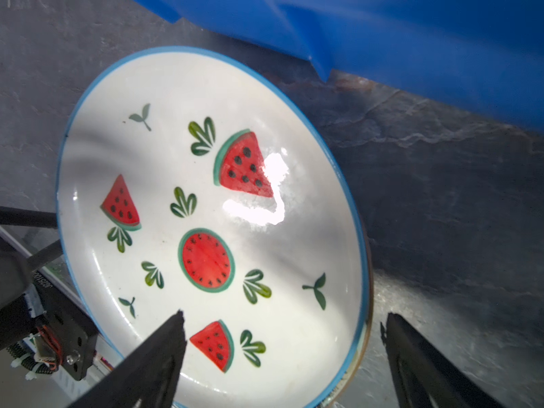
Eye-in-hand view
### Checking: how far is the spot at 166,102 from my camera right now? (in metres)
approx. 0.122 metres

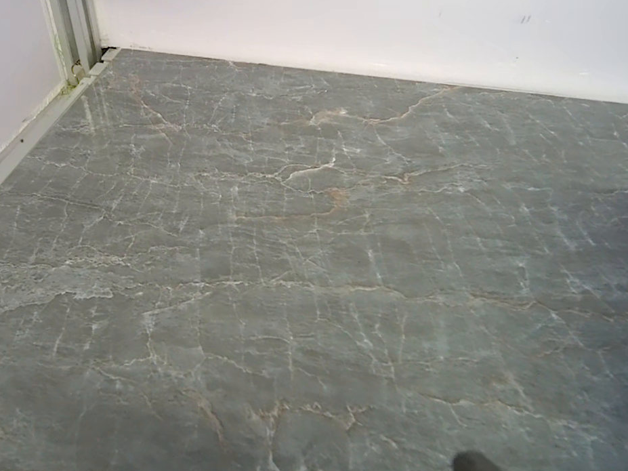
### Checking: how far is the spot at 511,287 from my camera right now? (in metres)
approx. 0.269 metres

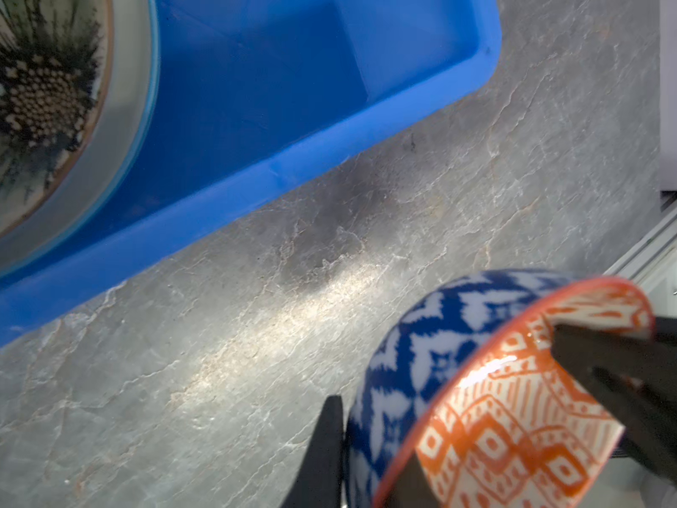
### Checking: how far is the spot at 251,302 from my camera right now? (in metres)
approx. 0.199 metres

